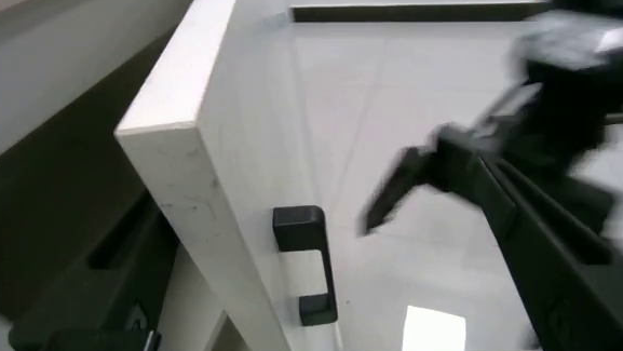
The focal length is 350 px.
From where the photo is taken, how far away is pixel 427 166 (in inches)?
9.50

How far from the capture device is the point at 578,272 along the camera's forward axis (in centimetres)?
7.3

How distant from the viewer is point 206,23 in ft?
0.353

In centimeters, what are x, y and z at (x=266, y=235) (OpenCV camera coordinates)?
(-1.4, 1.9, 11.1)

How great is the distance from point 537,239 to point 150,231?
0.096 metres

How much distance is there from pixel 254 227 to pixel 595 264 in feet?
0.271

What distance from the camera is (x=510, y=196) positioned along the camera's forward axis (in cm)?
10.0

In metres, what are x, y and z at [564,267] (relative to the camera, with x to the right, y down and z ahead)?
(0.056, 0.020, 0.077)

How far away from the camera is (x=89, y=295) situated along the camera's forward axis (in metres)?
0.073

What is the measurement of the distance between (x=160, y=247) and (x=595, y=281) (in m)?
0.101

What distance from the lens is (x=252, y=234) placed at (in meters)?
0.095

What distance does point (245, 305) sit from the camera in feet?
0.347

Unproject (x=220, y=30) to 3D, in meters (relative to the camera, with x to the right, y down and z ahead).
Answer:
(-0.025, -0.040, 0.099)

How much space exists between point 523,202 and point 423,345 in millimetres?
662

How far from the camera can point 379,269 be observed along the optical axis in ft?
2.526

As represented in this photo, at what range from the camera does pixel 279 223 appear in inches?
4.94
